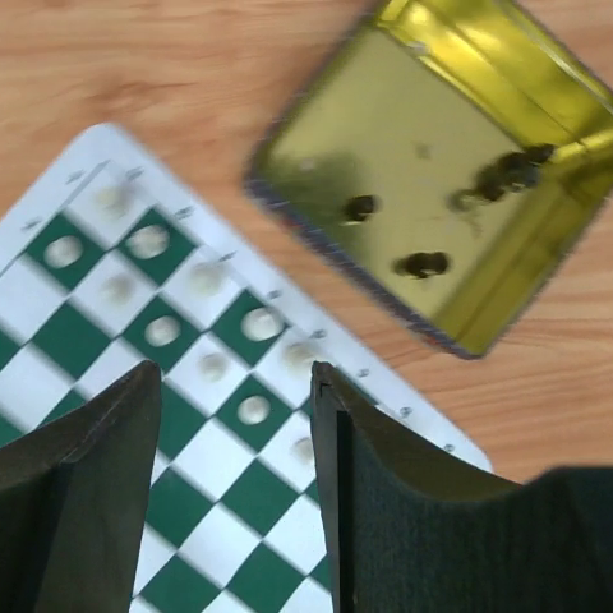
Should you shift left or right to be lined up with the board at pixel 109,256?
left
Compute the lateral displacement of the gold tin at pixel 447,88 from the center of the fingertips. Report lengths in millimeters.
right 127
Looking down the gripper's axis, how far ahead of the tips is the board at pixel 109,256? Report lengths in millimeters. Digits only.
151
I need the approach-axis distance from the fingertips to the gold tin. Report lengths in millimeters. Digits only.
249
